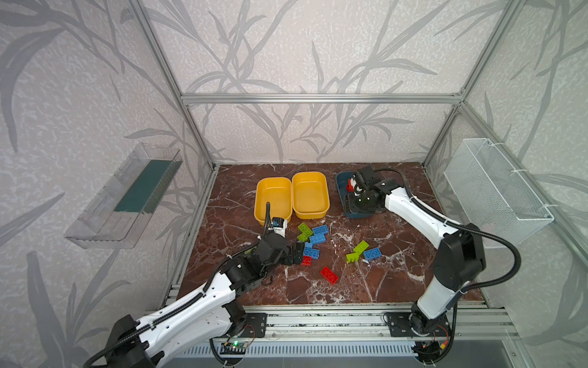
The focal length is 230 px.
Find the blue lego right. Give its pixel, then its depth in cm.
(371, 253), 89.4 cm
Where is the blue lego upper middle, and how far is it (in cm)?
(316, 238), 93.9 cm
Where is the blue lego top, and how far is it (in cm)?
(321, 229), 95.6 cm
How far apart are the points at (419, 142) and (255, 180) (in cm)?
87.1
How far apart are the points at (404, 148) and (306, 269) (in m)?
0.805
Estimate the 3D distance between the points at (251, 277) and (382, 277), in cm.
53.8
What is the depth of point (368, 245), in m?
0.921
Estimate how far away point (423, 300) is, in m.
0.633
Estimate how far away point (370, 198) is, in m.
0.650
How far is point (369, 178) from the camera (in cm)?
69.5
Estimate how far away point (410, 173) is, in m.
1.195
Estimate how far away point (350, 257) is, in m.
0.879
